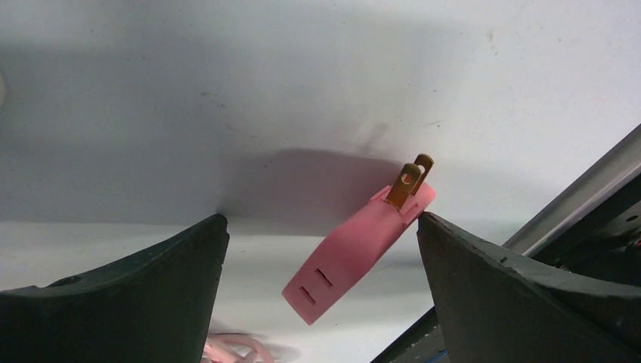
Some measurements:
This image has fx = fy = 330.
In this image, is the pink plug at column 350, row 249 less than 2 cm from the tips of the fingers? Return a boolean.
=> False
